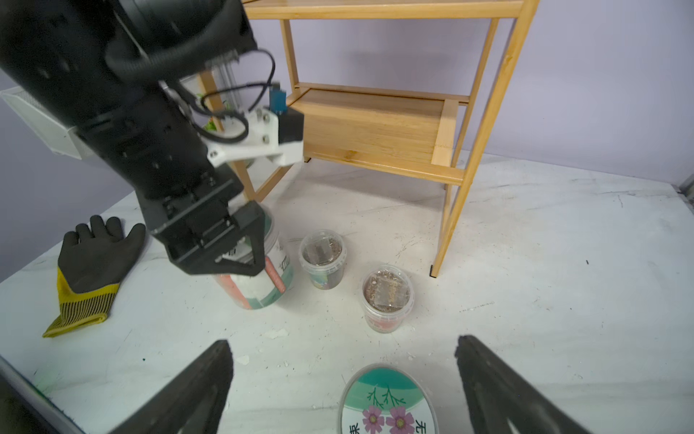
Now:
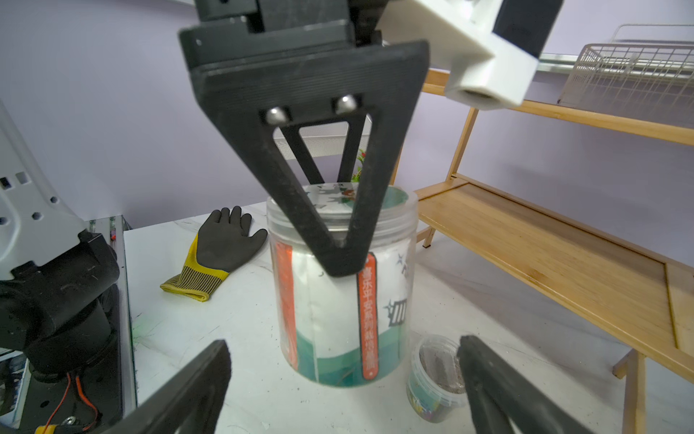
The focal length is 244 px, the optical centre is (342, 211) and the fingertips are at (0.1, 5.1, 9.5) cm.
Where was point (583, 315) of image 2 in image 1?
[380, 169]
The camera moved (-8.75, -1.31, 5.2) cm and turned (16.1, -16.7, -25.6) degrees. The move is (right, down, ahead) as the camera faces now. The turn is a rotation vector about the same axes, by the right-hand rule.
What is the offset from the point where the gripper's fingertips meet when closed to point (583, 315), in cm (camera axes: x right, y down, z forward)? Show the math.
Same point in image 1: (380, 169)
Lens distortion: small
Without the rotation = (380, 169) rotated by (-16.1, 16.7, 25.6) degrees = (457, 275)
Disparity in x = 457 - 583 = -126 px
Pixels from centre = 457 - 342 = 115 px
Depth = (focal length × move right - pixels from centre × move ahead) / disparity = (244 × (-8.75) - 115 × 5.2) / (-126) = (-2135 - 598) / (-126) = -2733 / (-126) = 21.7 cm
Right of the camera ≈ 21.5 cm
Down from the camera ≈ 8.6 cm
From the fingertips = (right, down, depth) - fingertips = (21.5, 8.6, 21.7) - (0.1, 5.1, 9.5) = (21.4, 3.5, 12.2) cm
Is that point where the fingertips would close? no
